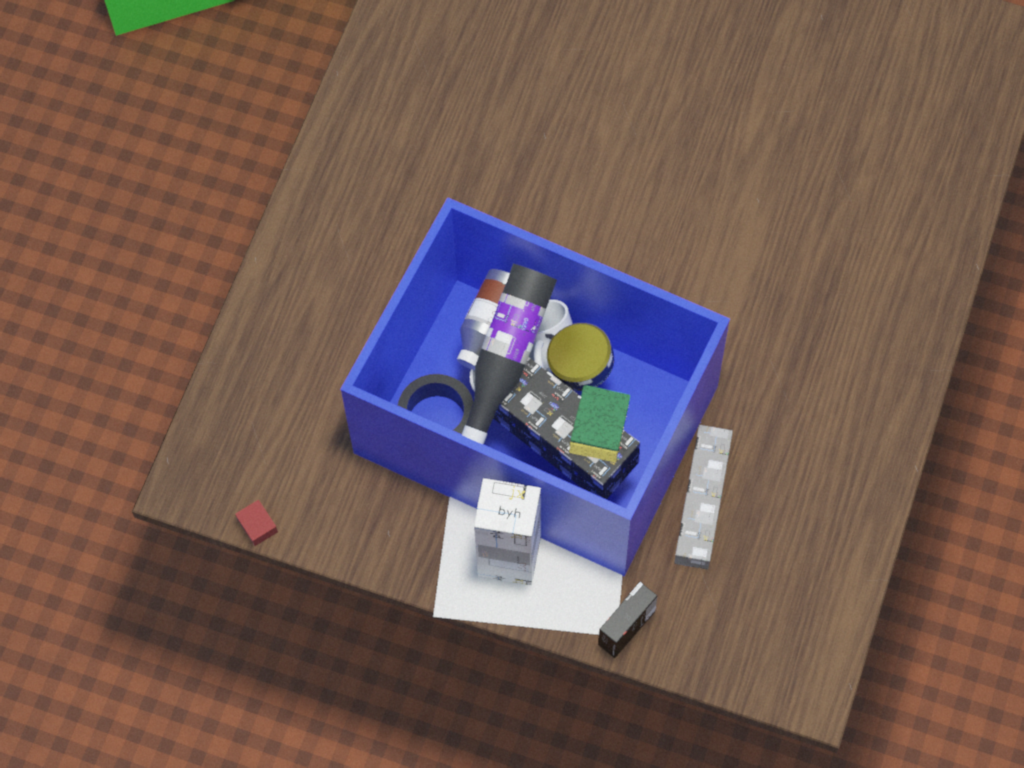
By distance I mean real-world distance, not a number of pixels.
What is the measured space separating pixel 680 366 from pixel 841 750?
785 millimetres

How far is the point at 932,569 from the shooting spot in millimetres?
3636

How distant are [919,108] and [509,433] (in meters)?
0.769

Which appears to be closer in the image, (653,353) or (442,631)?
(653,353)

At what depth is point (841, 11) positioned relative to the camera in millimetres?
3343

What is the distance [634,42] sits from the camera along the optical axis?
332.7cm

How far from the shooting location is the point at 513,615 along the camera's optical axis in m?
2.987

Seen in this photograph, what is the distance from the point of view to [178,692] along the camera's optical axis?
3572mm

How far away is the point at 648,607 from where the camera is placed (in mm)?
2925

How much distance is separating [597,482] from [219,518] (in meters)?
0.521

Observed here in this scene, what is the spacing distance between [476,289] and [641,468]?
346 mm

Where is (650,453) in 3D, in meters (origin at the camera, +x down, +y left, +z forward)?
(0.093, -0.185, 3.072)

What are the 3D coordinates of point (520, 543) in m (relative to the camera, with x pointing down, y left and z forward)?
(0.198, -0.011, 2.855)

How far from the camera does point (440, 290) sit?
10.202 ft

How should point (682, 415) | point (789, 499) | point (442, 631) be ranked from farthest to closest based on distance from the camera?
point (442, 631)
point (789, 499)
point (682, 415)

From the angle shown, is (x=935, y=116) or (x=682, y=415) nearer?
(x=682, y=415)

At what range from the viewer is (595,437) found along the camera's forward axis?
288.8cm
